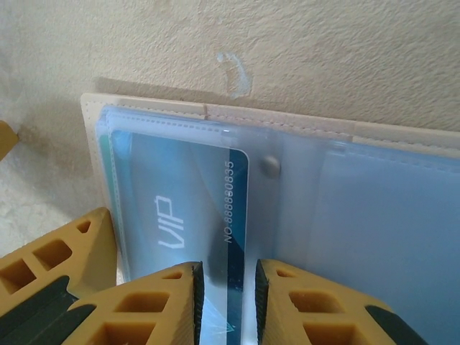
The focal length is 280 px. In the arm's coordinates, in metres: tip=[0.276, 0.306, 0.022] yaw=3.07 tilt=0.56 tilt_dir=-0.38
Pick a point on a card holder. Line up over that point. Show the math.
Card holder: pixel (364, 215)
Going straight down, the gripper lands at: (238, 264)
Offset right in the image ~ 0.036 m
Offset up in the image ~ 0.026 m
Image right, in the arm's axes = (cos(yaw), sin(yaw)) = (cos(3.07), sin(3.07)) = (-0.997, 0.072)
Image up, in the arm's axes = (-sin(yaw), cos(yaw)) = (-0.072, -0.997)
Move = offset right * image right + offset up * image up = 0.036 * (-0.997, 0.072) + 0.026 * (-0.072, -0.997) = (-0.038, -0.023) m
Goal = tip + move = (0.276, 0.306) + (-0.038, -0.023) = (0.238, 0.283) m
Distance to move = sqrt((-0.038)**2 + (-0.023)**2) = 0.044 m
Lined up to begin with (within 0.02 m)? 0.044 >= 0.02, so no
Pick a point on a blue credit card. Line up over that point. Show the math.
Blue credit card: pixel (181, 199)
Going straight down, the gripper lands at: (238, 264)
Offset right in the image ~ -0.020 m
Offset up in the image ~ 0.022 m
Image right, in the arm's axes = (cos(yaw), sin(yaw)) = (cos(3.07), sin(3.07)) = (-0.997, 0.072)
Image up, in the arm's axes = (-sin(yaw), cos(yaw)) = (-0.072, -0.997)
Move = offset right * image right + offset up * image up = -0.020 * (-0.997, 0.072) + 0.022 * (-0.072, -0.997) = (0.018, -0.023) m
Goal = tip + move = (0.276, 0.306) + (0.018, -0.023) = (0.294, 0.283) m
Distance to move = sqrt(0.018**2 + (-0.023)**2) = 0.029 m
Lined up to begin with (within 0.02 m)? 0.029 >= 0.02, so no
